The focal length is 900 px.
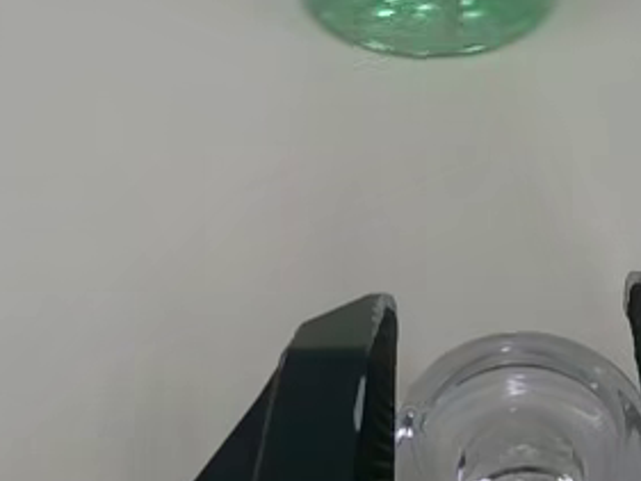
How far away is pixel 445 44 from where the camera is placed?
187 mm

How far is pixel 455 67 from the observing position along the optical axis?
7.43 inches

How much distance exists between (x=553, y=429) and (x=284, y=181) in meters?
0.075

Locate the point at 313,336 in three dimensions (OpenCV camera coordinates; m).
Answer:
(0.000, 0.009, 0.080)

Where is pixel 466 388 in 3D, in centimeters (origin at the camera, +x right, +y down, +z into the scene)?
(1.9, 2.0, 11.8)

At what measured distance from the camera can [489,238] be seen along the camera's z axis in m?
0.155

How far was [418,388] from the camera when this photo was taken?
119mm

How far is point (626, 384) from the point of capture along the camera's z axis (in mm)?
109

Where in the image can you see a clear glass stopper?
(518,473)

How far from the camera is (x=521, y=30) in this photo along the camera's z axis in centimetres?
19.2

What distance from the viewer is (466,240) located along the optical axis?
155 millimetres

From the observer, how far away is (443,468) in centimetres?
11.2
